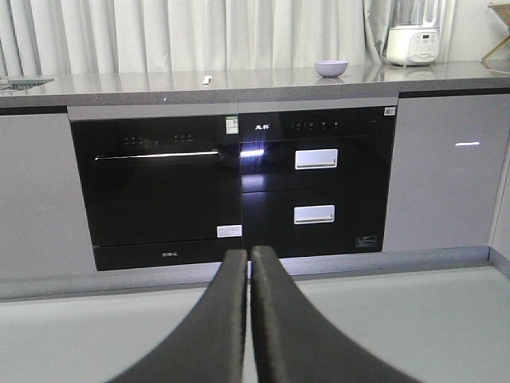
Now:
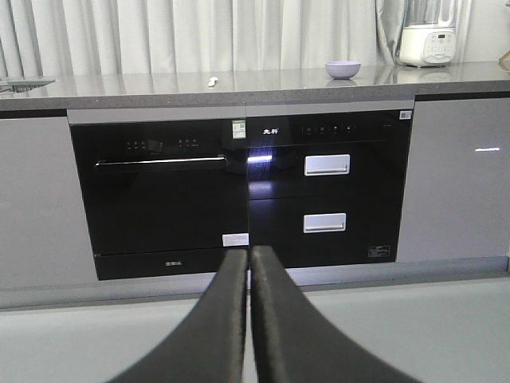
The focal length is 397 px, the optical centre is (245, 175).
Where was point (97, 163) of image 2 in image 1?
[96, 158]
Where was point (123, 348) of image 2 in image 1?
[121, 334]
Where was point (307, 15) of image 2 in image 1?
[298, 16]
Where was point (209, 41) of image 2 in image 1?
[204, 41]
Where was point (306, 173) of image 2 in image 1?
[296, 167]
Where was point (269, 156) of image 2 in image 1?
[261, 151]
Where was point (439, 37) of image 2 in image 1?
[423, 37]
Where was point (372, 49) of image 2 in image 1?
[360, 49]
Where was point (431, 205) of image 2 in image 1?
[415, 197]
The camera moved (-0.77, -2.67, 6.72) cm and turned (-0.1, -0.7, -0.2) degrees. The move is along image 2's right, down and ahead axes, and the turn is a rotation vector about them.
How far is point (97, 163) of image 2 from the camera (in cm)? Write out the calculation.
Match in image 1: (96, 158)
Lens distortion: small
With the camera's turn undone = (96, 158) rotated by (0.1, 0.7, 0.2) degrees = (102, 157)
Shift in y = 157 - 163 = -6 px, too small to triangulate
Depth by eye ~ 137.4 cm
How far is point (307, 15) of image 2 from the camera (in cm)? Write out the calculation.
Match in image 1: (298, 16)
Lens distortion: small
With the camera's turn undone = (298, 16) rotated by (0.1, 0.7, 0.2) degrees = (304, 15)
Shift in x = 304 - 307 = -3 px, too small to triangulate
Depth by eye ~ 187.2 cm
